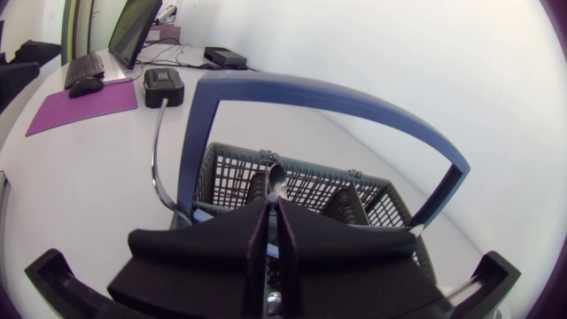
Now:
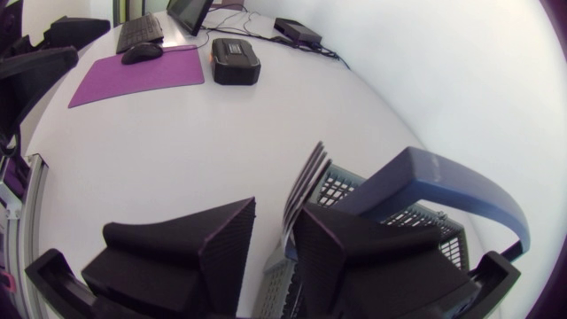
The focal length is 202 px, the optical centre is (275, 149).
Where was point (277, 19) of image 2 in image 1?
[206, 48]
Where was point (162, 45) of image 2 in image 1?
[103, 80]
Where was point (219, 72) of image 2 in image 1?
[149, 96]
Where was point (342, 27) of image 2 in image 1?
[265, 46]
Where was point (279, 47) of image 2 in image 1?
[205, 72]
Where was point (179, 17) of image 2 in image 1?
[120, 54]
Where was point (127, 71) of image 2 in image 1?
[73, 103]
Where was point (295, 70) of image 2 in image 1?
hidden
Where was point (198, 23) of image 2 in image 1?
[133, 58]
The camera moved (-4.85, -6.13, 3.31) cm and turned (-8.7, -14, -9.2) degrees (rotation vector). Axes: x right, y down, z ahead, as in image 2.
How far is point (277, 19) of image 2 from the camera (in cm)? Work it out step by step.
In image 1: (206, 48)
Lens distortion: too large to triangulate
Depth by eye ≈ 81.1 cm
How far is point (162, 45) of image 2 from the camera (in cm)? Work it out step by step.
In image 1: (103, 80)
Lens distortion: too large to triangulate
Depth by eye ≈ 50.5 cm
